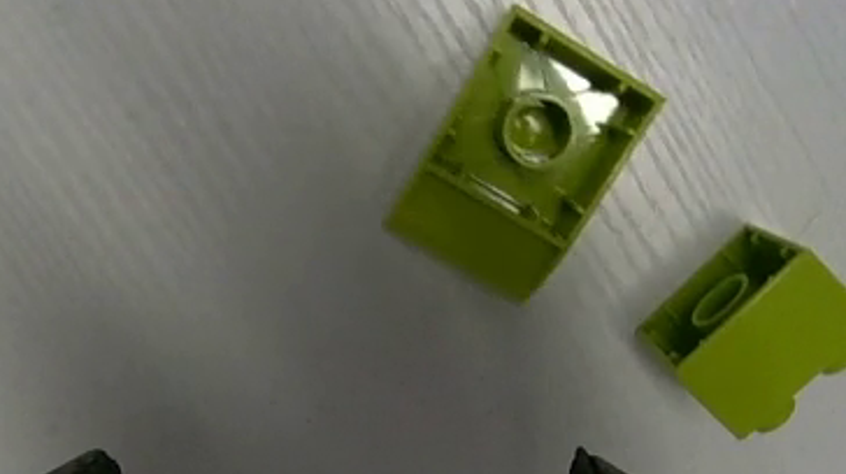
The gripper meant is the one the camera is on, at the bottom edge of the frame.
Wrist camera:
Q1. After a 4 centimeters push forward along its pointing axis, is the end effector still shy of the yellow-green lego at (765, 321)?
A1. No.

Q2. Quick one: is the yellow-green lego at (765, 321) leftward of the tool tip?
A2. No.

